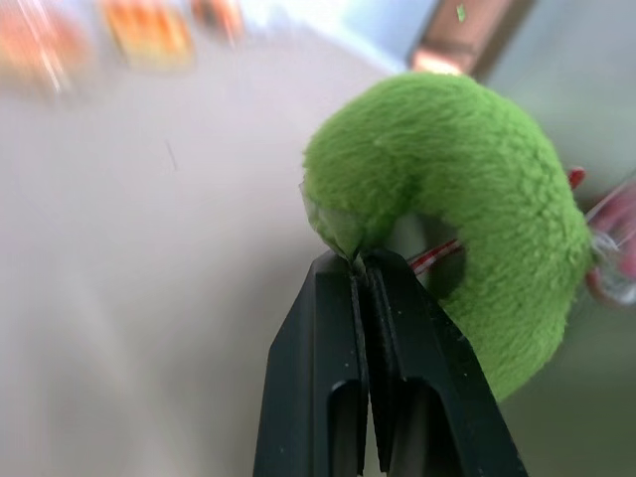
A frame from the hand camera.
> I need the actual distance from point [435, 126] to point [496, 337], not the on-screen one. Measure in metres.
0.05 metres
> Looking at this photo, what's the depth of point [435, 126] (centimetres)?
7 centimetres
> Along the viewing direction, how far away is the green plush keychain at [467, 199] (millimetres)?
78 millimetres
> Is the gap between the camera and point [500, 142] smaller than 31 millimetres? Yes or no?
no
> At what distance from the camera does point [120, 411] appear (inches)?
6 inches
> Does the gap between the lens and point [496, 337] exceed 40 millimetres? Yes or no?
yes
